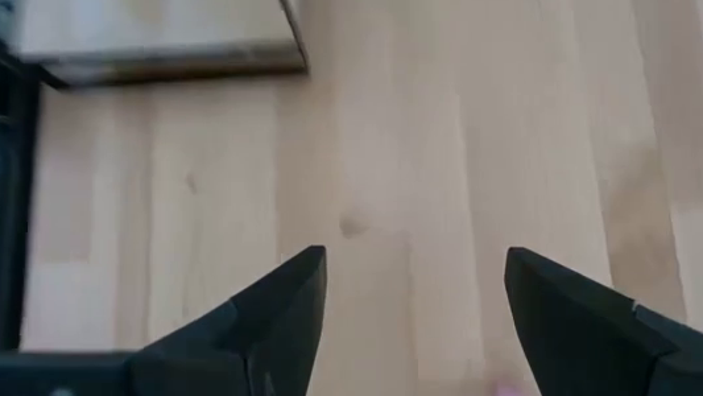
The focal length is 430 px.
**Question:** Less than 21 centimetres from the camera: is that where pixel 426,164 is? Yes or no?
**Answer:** No

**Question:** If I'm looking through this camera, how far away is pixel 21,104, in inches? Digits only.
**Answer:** 13.3

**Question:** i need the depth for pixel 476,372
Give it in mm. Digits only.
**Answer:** 289

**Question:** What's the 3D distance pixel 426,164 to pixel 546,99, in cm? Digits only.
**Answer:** 10.5

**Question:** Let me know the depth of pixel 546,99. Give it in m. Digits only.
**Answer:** 0.316

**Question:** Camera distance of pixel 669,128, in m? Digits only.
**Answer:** 0.304

